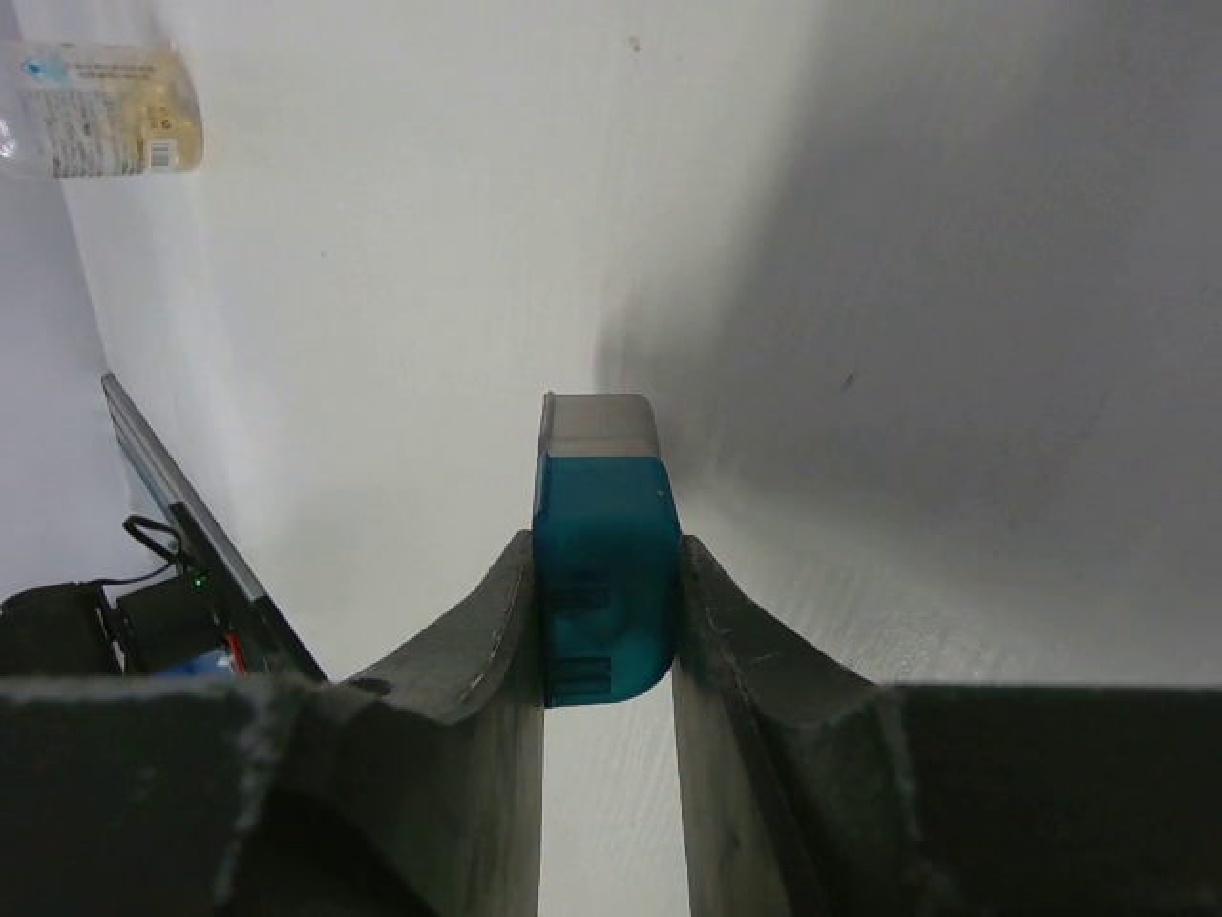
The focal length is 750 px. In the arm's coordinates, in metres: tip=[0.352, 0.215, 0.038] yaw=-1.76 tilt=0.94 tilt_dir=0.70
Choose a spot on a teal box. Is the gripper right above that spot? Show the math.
Teal box: pixel (608, 574)
Going straight down, the gripper lands at: (690, 515)
Error right in the image ≈ 0.023 m (as if seen from straight overhead; perspective puts the point's pixel left of the landing spot)
Error up in the image ≈ 0.012 m (as if seen from straight overhead; perspective puts the point's pixel below the landing spot)
Image right, in the arm's axes = (cos(yaw), sin(yaw)) = (cos(-1.76), sin(-1.76)) = (-0.188, -0.982)
Image up, in the arm's axes = (-sin(yaw), cos(yaw)) = (0.982, -0.188)
Move = error right × image right + error up × image up = 0.023 × (-0.188, -0.982) + 0.012 × (0.982, -0.188) = (0.007, -0.025) m
Target = tip + move = (0.352, 0.215) + (0.007, -0.025) = (0.359, 0.190) m
Distance to move = √(0.007² + (-0.025)²) = 0.026 m
Lined up (within 0.02 m)? 0.026 ≥ 0.02, so no
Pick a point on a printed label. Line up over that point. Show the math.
Printed label: pixel (86, 94)
Going straight down, the gripper lands at: (690, 515)
Error right in the image ≈ -0.285 m
Error up in the image ≈ 0.105 m
Image right, in the arm's axes = (cos(yaw), sin(yaw)) = (cos(-1.76), sin(-1.76)) = (-0.188, -0.982)
Image up, in the arm's axes = (-sin(yaw), cos(yaw)) = (0.982, -0.188)
Move = error right × image right + error up × image up = -0.285 × (-0.188, -0.982) + 0.105 × (0.982, -0.188) = (0.157, 0.260) m
Target = tip + move = (0.352, 0.215) + (0.157, 0.260) = (0.509, 0.475) m
Distance to move = √(0.157² + 0.260²) = 0.304 m
Already lined up (within 0.02 m)? 0.304 ≥ 0.02, so no
